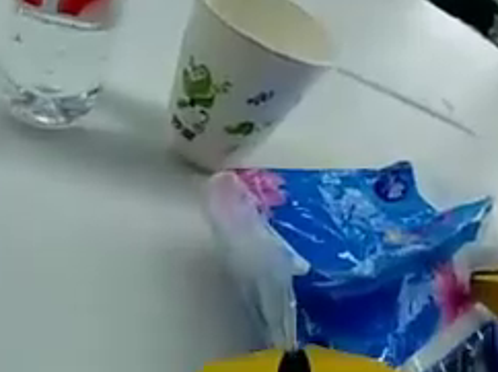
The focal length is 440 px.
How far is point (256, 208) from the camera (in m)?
0.143
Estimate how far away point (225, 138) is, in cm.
20.5
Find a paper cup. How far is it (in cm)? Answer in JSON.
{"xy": [252, 54], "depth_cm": 17.1}
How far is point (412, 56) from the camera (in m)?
0.545
